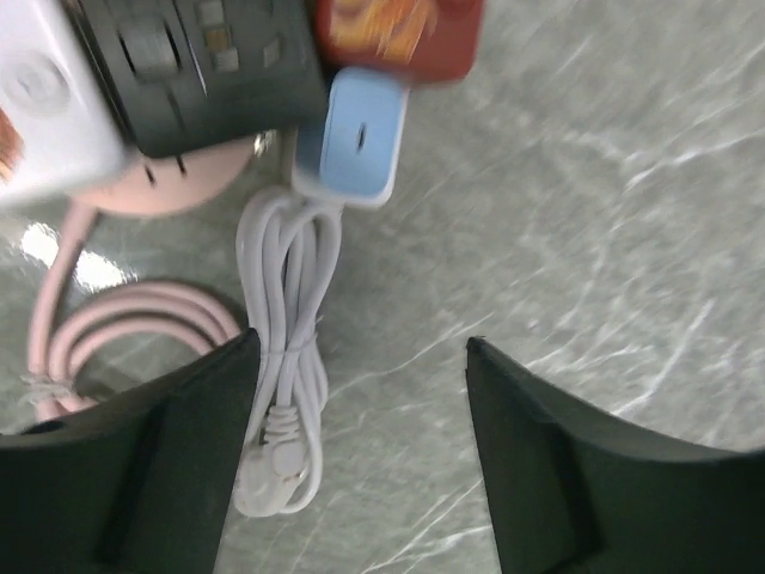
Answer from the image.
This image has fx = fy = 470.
[request] you're the gripper. is the light blue plug located at [352, 138] less than 0.034 metres from your fingertips?
[reply] Nope.
[request] Would the gripper still be short of the white plug located at [49, 107] after advancing 0.02 metres in the direction it points?
[reply] Yep.
[request] Robot, how far are your fingertips from the black adapter located at [203, 60]? No need to be exact. Use a full sentence.
[reply] Measured at the fingertips, my distance to the black adapter located at [203, 60] is 0.10 metres.
[request] I'm aiming for the white plug located at [49, 107]: left or right from here? Use a full sentence.
[reply] Compared with the jaws, the white plug located at [49, 107] is off to the left.
[request] please estimate depth for the round pink socket located at [166, 185]
No need to be exact. Use a full sentence.
[reply] The range from the camera to the round pink socket located at [166, 185] is 0.19 metres.
[request] What is the lateral distance, with direction, from the gripper tips to the round pink socket located at [166, 185]? No need to be exact. Use a full sentence.
[reply] I need to move sideways to line up with the round pink socket located at [166, 185], and the move is 0.08 metres to the left.
